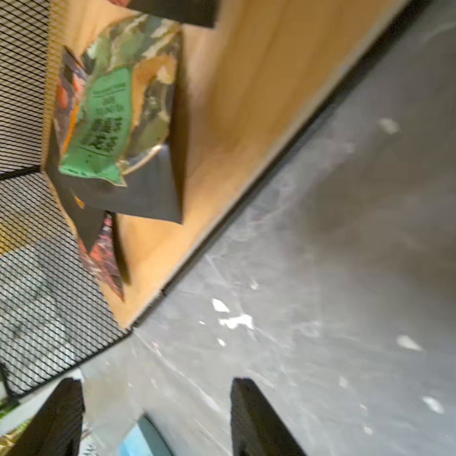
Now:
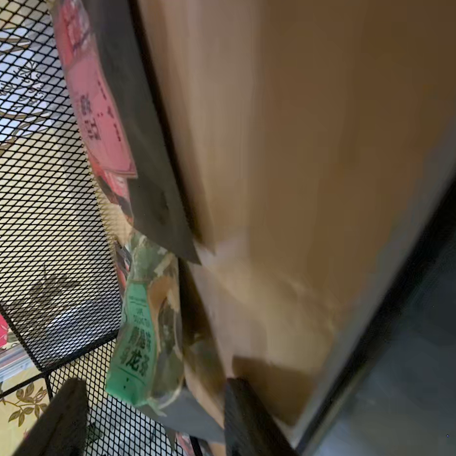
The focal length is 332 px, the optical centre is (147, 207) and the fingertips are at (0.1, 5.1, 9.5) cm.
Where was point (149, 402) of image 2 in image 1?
[114, 169]
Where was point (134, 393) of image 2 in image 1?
[96, 165]
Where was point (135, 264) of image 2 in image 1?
[114, 54]
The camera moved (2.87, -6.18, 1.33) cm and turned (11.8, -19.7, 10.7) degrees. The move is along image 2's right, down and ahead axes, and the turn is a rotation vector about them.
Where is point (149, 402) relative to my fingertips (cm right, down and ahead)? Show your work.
In image 1: (114, 169)
Lens distortion: small, but non-square pixels can throw off triangulation
Depth ≈ 12.8 cm
Right of the camera ≈ 0.1 cm
Down from the camera ≈ 7.0 cm
From the fingertips = (right, down, depth) − fingertips = (0.1, 7.0, 12.8) − (0.1, 5.1, 9.5) = (0.0, 1.9, 3.3) cm
Would the fingertips close on that exact spot? no
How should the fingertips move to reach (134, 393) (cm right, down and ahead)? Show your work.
In image 1: (96, 165)
Lens distortion: small, but non-square pixels can throw off triangulation
Depth ≈ 12.8 cm
Right of the camera ≈ -0.5 cm
Down from the camera ≈ 6.7 cm
From the fingertips = (right, down, depth) − fingertips = (-0.5, 6.7, 12.8) − (0.1, 5.1, 9.5) = (-0.6, 1.6, 3.3) cm
Would the fingertips close on that exact spot? no
